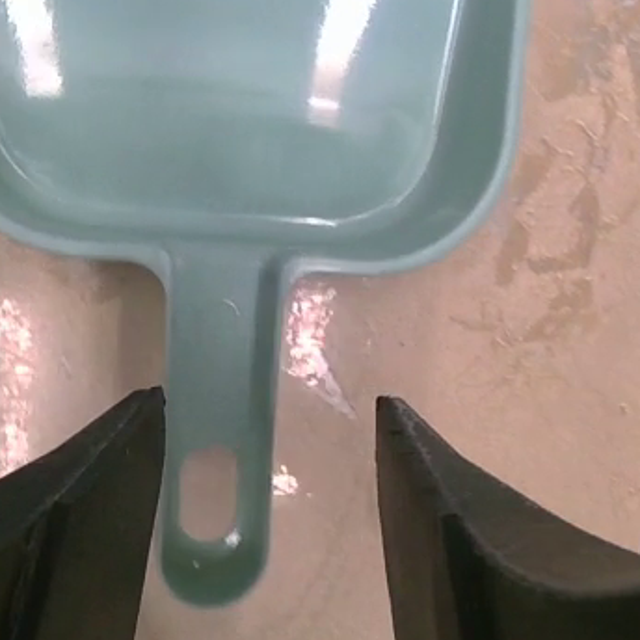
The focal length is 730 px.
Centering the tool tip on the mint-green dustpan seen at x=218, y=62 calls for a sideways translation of 1.4 cm to the left.
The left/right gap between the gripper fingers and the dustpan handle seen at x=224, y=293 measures 1.1 cm to the left.
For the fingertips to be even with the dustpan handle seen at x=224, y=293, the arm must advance 3.2 cm.
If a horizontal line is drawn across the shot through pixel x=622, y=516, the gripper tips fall above it.
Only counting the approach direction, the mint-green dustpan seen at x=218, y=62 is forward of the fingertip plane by 8.7 cm.
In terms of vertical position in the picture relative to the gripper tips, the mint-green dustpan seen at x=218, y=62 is further up.
